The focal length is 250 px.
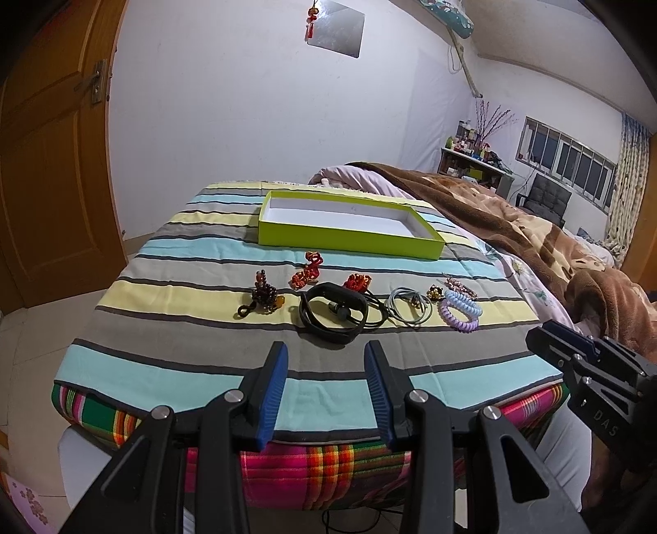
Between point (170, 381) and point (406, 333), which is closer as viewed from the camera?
point (170, 381)

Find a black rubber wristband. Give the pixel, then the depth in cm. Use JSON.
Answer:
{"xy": [334, 313], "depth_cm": 24.6}

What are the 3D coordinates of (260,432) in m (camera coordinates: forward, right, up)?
(0.066, -0.019, -0.046)

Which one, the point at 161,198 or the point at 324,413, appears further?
the point at 161,198

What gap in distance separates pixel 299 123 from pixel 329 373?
59.28 inches

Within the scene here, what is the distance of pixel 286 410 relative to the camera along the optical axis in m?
0.157

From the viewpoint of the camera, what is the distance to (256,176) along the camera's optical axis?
4.446 ft

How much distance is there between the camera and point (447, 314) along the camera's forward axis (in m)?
0.260

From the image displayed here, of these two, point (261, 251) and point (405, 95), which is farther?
point (405, 95)

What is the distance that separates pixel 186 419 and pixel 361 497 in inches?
6.01

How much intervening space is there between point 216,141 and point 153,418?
1403 mm

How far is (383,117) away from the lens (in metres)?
1.560

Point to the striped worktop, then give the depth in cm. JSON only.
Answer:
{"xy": [173, 329], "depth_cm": 19.5}

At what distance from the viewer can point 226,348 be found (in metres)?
0.191

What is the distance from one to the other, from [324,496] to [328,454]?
0.037 meters

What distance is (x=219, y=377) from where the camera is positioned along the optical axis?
6.60 inches

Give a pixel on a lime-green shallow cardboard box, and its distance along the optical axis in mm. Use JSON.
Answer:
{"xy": [349, 238], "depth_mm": 339}

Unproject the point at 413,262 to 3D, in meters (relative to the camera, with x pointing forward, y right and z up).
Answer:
(0.356, 0.131, 0.030)

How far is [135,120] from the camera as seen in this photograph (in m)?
0.771

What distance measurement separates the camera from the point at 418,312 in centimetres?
26.6
